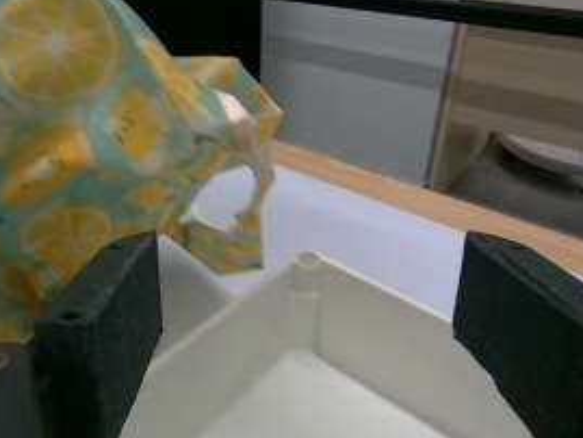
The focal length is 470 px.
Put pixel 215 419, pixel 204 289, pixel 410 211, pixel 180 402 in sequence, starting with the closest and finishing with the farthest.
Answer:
pixel 180 402, pixel 215 419, pixel 204 289, pixel 410 211

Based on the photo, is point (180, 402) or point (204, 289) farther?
point (204, 289)

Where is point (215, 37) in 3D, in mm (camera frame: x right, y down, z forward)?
(-247, -585, 1525)

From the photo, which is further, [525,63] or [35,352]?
[525,63]

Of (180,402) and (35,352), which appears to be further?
(180,402)

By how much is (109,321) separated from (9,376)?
0.016 meters

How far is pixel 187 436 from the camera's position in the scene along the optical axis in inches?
11.00

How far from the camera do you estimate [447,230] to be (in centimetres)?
49.3

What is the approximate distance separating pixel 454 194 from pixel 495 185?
0.611 ft

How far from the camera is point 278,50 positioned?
1744 millimetres

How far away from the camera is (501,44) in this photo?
1.340 m

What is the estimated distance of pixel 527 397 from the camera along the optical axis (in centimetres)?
8.2

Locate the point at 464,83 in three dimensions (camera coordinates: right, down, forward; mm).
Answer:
(517, -405, 1447)

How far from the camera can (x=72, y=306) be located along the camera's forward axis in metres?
0.068

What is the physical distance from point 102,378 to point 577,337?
0.071 m

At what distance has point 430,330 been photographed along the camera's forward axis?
0.924ft

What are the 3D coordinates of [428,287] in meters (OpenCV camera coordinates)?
(0.120, 0.061, 0.420)

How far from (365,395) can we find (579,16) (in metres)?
0.966

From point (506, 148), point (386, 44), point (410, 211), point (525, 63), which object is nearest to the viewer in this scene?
point (410, 211)

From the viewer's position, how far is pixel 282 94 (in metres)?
1.818

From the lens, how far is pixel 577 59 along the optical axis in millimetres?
1250

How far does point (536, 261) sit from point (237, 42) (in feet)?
5.229

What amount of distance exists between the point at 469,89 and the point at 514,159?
658 millimetres
